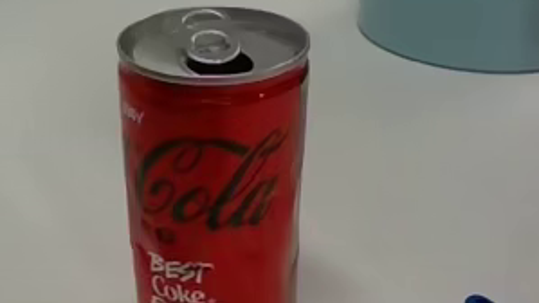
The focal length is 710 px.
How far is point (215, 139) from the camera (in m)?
0.176
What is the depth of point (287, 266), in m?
0.209
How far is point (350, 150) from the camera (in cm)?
33.6
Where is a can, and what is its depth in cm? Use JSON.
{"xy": [211, 128], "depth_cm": 17.4}
